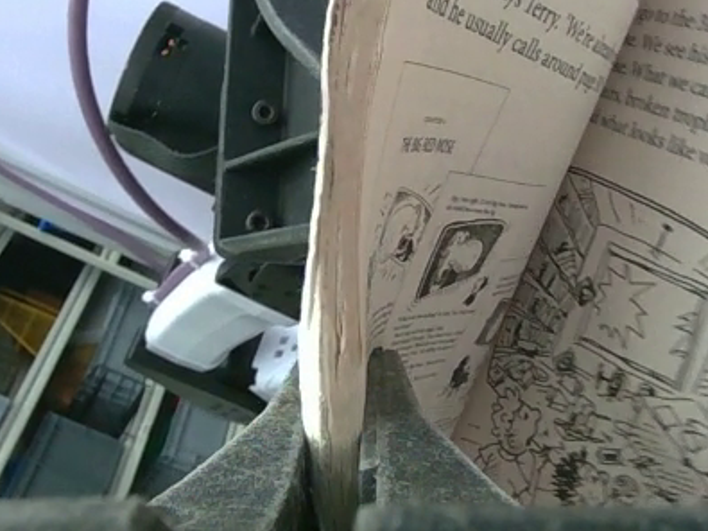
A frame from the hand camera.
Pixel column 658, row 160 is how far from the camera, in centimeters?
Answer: Close to 18.3 centimeters.
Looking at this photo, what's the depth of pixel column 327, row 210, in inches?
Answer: I'd estimate 4.1 inches.
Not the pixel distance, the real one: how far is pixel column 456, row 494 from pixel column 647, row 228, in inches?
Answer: 5.0 inches
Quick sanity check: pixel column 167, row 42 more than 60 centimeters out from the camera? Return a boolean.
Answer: false
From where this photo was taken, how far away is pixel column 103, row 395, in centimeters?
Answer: I'd estimate 248.3 centimeters.
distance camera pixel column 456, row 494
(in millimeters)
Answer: 79 millimeters from the camera.
